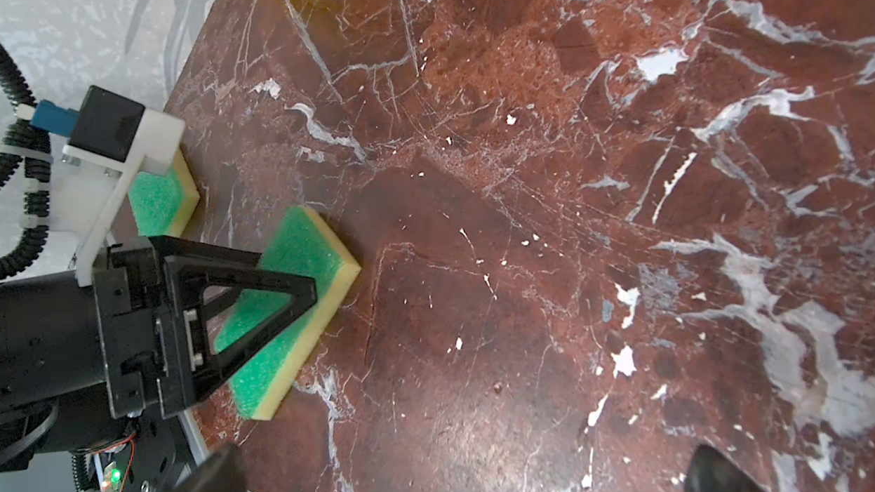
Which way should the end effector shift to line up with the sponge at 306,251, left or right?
Left, no doubt.
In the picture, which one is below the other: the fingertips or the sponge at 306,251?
The fingertips appear below the sponge at 306,251 in the picture.
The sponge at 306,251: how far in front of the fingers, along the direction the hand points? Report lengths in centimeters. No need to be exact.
20 cm forward.
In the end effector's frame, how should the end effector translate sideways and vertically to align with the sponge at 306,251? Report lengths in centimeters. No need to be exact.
Move 10 cm left and 8 cm down.
